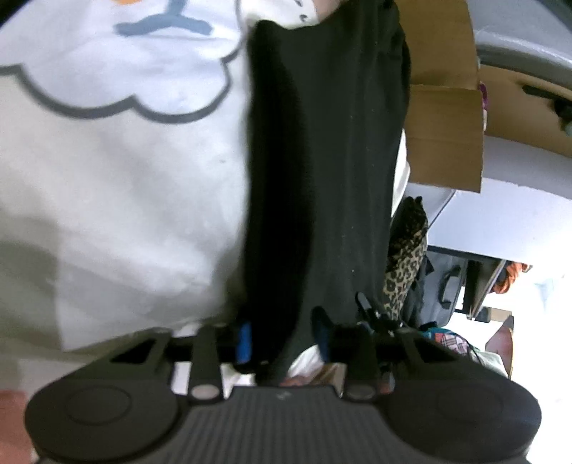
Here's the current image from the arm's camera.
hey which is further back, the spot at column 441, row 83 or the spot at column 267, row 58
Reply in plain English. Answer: Of the spot at column 441, row 83 and the spot at column 267, row 58, the more remote from the camera is the spot at column 441, row 83.
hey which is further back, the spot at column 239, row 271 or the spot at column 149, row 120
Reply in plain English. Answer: Of the spot at column 239, row 271 and the spot at column 149, row 120, the more remote from the camera is the spot at column 239, row 271.
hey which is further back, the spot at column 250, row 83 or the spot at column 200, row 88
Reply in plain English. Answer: Of the spot at column 250, row 83 and the spot at column 200, row 88, the more remote from the camera is the spot at column 250, row 83.
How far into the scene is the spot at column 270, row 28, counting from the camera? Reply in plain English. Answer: The camera sees the spot at column 270, row 28 at a depth of 11.2 centimetres.
